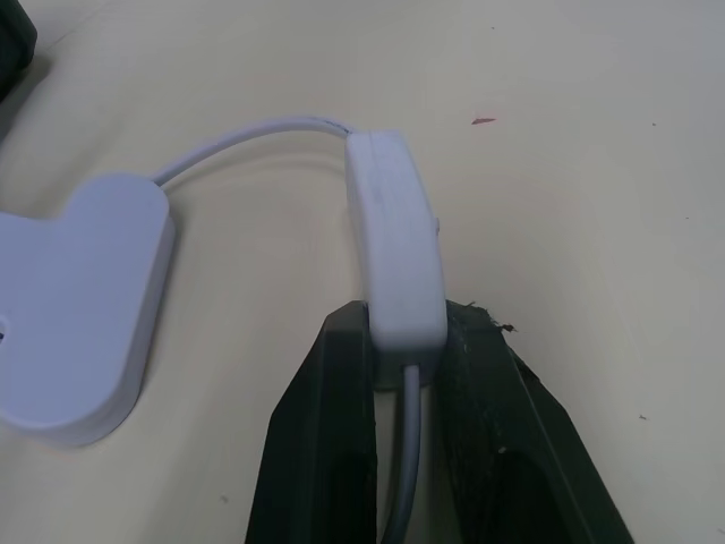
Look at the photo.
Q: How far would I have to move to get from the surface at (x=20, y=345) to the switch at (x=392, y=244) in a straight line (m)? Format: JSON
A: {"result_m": 0.082}
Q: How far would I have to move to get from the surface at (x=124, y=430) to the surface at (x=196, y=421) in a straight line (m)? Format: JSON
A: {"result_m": 0.018}
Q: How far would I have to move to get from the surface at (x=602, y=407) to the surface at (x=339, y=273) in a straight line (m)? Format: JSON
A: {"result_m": 0.065}
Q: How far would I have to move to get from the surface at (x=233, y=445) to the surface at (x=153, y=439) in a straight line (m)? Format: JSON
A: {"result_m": 0.019}
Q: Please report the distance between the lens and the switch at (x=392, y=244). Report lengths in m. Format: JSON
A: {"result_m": 0.084}
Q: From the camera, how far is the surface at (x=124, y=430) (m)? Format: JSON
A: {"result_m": 0.100}
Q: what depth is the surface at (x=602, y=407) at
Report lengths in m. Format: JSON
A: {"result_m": 0.089}
